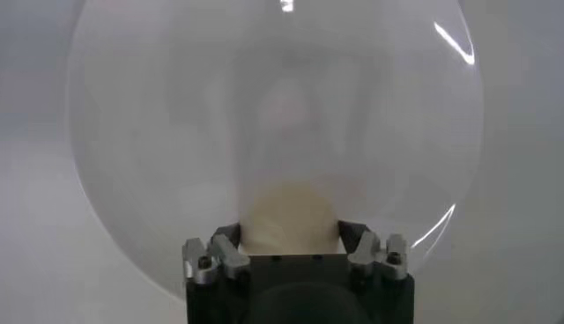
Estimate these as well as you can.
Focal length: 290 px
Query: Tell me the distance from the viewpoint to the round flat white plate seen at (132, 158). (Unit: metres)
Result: Its depth is about 0.208 metres.
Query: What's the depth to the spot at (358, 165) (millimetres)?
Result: Close to 254 millimetres.
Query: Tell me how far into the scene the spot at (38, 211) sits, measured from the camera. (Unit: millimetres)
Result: Looks like 213 millimetres.
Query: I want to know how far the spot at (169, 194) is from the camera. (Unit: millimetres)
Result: About 221 millimetres.
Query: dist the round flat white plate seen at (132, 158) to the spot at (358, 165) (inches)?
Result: ~7.1 inches
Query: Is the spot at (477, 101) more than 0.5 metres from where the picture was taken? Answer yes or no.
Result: no
